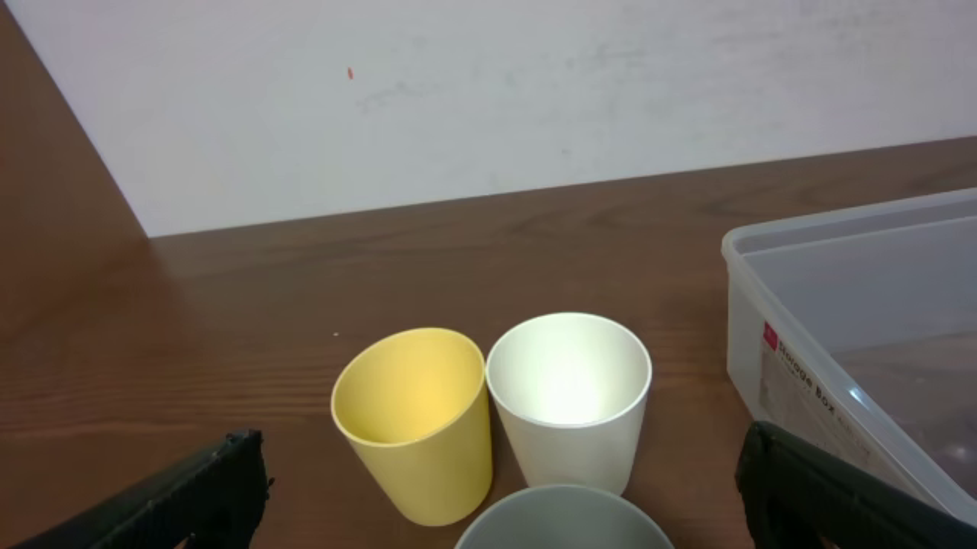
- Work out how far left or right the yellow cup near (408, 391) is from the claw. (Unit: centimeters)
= 4.7 to the left
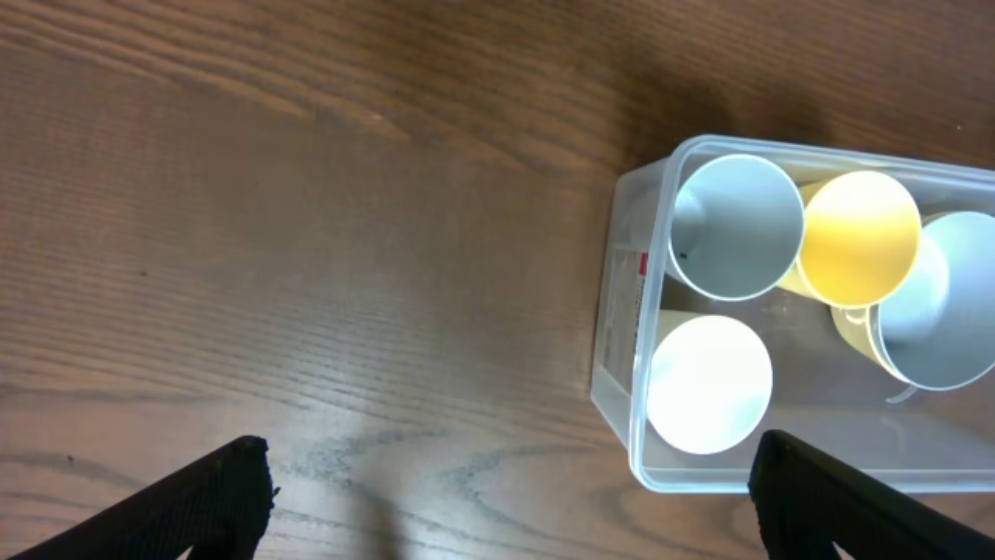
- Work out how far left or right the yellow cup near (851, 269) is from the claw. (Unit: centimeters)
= 21.0 to the right
